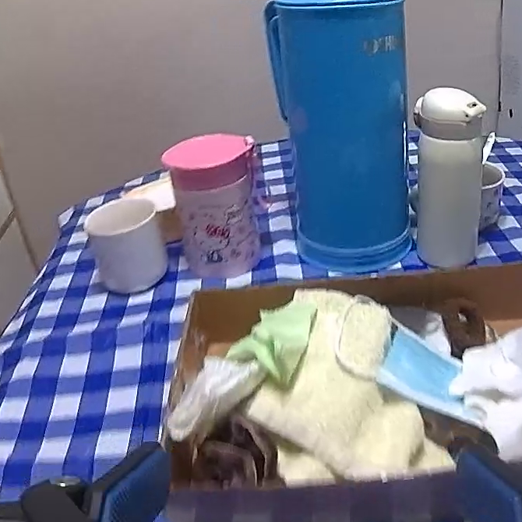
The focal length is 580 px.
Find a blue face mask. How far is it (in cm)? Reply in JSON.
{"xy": [420, 375], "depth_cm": 42.4}
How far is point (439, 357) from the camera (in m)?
0.460
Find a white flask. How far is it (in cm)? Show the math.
Position in the image: (447, 178)
Edge pixels: (417, 176), (481, 179)
Size in pixels = √((481 − 417)² + (179 − 176)²) = 64 px
Physical size ≈ 6.5 cm
Depth = focal length × physical size ÷ size in pixels = 580 × 6.5 ÷ 64 = 58.9 cm
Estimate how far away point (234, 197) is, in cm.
58.5
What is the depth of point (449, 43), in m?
1.195
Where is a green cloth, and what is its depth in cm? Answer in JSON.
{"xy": [279, 343], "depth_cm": 41.8}
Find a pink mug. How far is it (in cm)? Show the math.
Position in the image: (217, 206)
Edge pixels: (176, 209), (253, 205)
Size in pixels = √((253 − 176)² + (209 − 205)²) = 77 px
Physical size ≈ 8.0 cm
Depth = focal length × physical size ÷ size in pixels = 580 × 8.0 ÷ 77 = 60.3 cm
